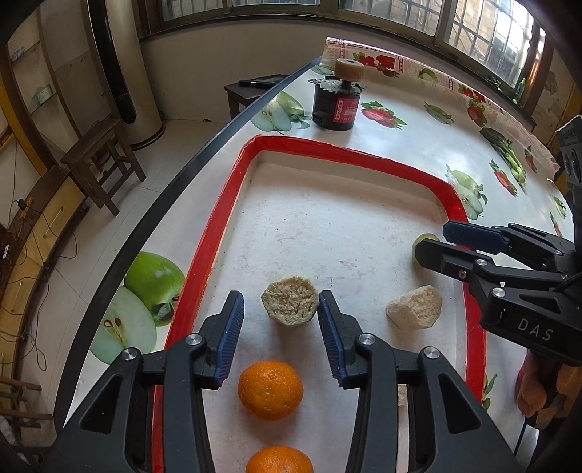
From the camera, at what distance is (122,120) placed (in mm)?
1229

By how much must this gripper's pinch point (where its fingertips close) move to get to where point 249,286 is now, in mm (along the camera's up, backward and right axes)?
(3, -16, -20)

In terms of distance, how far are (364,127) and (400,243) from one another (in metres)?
0.186

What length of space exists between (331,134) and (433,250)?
7.51 inches

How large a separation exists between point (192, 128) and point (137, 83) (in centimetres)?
63.1

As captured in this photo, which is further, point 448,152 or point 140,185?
point 140,185

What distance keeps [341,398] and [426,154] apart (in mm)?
302

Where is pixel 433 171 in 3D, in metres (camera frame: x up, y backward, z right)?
(0.086, -0.226, 0.195)

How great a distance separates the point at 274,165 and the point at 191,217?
93 mm

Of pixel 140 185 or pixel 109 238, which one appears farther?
pixel 140 185

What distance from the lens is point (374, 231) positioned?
172 millimetres

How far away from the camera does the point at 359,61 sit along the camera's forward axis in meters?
0.325

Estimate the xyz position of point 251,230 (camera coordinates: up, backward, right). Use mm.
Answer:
(7, -169, -22)

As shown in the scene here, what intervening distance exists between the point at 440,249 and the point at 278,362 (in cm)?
12.0

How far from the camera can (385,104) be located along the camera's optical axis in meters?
0.315

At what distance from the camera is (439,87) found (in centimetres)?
32.3

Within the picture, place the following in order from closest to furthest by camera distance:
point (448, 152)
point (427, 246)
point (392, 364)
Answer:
point (392, 364), point (427, 246), point (448, 152)

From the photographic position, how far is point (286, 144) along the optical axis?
0.187 metres

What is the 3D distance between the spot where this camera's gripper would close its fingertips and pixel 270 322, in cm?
2.0

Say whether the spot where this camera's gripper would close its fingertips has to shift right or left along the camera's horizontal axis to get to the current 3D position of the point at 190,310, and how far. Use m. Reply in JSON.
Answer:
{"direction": "left", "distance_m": 0.052}

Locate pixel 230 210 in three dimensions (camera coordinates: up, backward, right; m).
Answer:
(0.021, -0.160, -0.036)

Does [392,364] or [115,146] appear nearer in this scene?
[392,364]

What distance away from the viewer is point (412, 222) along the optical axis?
179 millimetres

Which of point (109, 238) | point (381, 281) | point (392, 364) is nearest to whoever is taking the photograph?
point (392, 364)

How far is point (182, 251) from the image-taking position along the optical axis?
15.1cm

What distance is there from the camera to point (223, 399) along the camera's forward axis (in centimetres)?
10.8

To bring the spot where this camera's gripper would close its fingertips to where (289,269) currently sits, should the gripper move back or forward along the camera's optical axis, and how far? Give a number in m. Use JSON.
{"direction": "forward", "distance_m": 0.024}
